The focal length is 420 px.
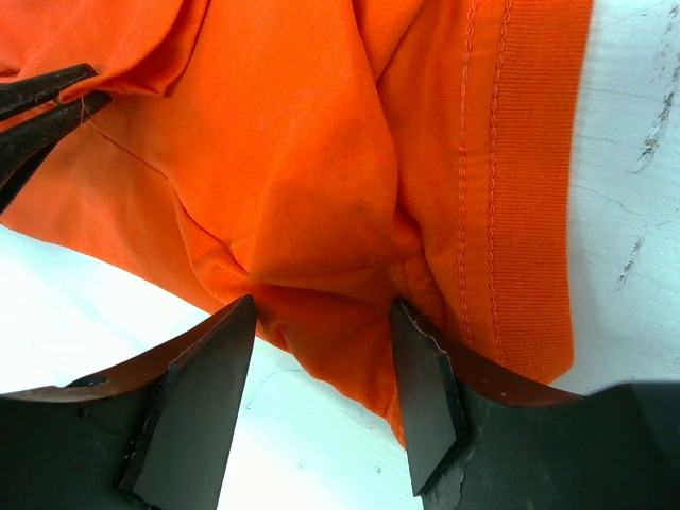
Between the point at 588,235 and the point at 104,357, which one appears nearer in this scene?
the point at 588,235

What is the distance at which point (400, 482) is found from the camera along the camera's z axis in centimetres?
17.4

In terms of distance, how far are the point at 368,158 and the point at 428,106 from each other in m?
0.022

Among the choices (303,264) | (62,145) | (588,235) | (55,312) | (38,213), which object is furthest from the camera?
(55,312)

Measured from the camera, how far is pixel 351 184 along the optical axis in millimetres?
122

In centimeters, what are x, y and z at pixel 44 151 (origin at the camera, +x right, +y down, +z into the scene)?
(-11.5, -4.3, 15.9)

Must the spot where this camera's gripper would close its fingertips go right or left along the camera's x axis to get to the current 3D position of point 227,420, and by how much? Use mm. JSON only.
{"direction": "left", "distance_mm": 25}

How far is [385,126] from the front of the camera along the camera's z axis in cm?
11.9

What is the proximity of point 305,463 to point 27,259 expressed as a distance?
27.0 cm

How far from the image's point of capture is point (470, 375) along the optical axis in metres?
0.080

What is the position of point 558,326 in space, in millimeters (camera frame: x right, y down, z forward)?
(62, 19, 118)

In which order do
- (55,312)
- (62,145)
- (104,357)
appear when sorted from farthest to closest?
(55,312), (104,357), (62,145)

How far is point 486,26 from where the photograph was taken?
0.102m

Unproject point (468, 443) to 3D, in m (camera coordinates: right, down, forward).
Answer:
(0.020, 0.028, 0.064)

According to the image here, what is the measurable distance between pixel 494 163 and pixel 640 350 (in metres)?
0.065

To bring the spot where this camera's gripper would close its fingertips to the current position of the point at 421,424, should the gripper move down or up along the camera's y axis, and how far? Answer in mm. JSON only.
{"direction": "down", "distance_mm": 23}

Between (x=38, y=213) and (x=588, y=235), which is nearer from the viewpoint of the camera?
(x=588, y=235)

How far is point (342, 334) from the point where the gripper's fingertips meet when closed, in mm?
12

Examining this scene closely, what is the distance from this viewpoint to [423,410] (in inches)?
3.85

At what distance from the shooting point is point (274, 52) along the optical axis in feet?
0.426

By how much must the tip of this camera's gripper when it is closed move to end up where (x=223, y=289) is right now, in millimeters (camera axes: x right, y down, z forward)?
(-38, -6, 7)

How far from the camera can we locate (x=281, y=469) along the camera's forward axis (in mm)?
216

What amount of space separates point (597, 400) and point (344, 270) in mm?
102

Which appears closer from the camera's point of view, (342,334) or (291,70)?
(291,70)

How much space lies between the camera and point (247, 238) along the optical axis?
0.481ft

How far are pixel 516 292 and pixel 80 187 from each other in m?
0.214

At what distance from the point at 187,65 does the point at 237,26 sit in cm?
2.9
